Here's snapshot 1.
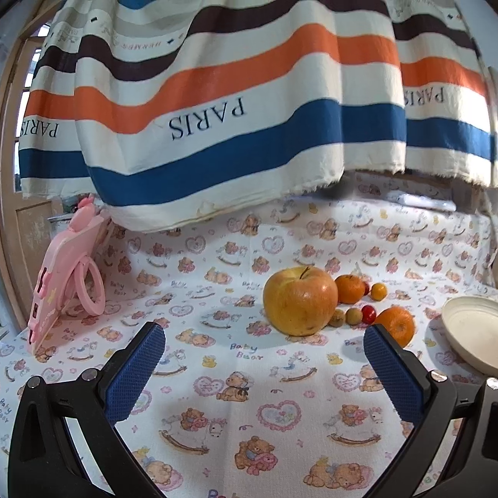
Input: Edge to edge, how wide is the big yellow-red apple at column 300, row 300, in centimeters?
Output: 8.8
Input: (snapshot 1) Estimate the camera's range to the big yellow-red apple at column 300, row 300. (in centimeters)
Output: 24.5
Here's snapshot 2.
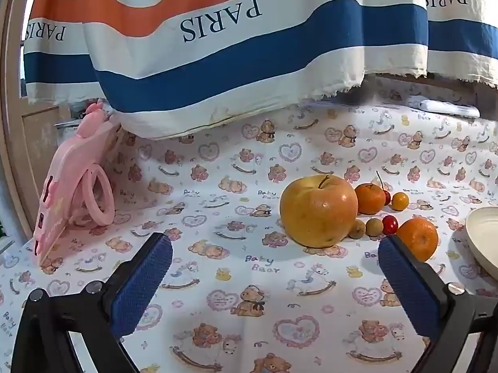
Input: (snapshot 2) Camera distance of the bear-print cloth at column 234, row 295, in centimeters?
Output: 19.6
